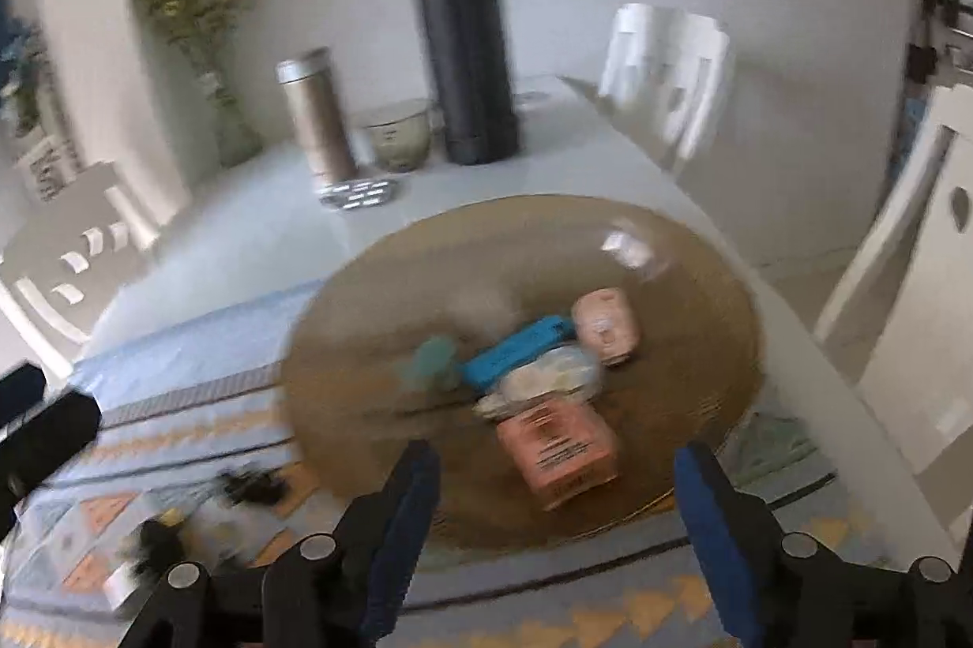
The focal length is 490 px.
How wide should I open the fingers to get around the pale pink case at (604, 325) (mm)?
That'd be about 40 mm.

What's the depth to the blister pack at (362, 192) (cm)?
56.7 cm, roughly.

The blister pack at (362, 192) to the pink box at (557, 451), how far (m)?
Straight line: 0.467 m.

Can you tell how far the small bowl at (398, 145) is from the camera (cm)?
About 56.5 cm.

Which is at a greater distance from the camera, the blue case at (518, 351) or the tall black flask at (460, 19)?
The tall black flask is further away.

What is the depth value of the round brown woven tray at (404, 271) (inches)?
About 13.2 in.

